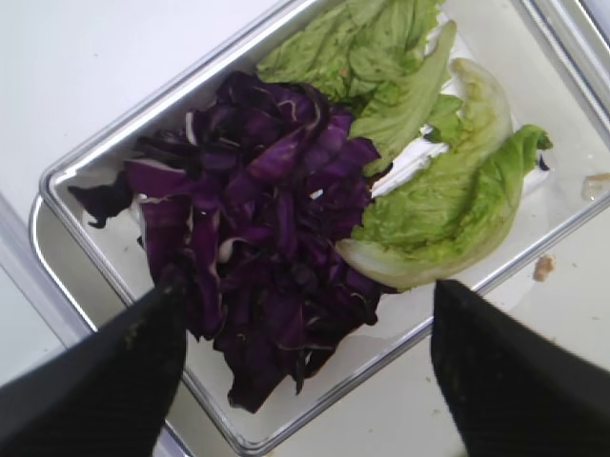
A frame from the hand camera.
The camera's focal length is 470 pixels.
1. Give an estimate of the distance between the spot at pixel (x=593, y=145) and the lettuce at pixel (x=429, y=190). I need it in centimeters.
9
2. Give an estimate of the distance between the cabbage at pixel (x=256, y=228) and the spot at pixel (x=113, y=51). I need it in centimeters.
11
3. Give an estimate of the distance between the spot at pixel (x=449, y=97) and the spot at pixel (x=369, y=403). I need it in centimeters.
15
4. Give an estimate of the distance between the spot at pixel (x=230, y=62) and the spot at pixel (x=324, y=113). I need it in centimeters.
4
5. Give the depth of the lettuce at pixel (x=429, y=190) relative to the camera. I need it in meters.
0.21
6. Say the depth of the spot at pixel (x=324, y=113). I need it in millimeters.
200
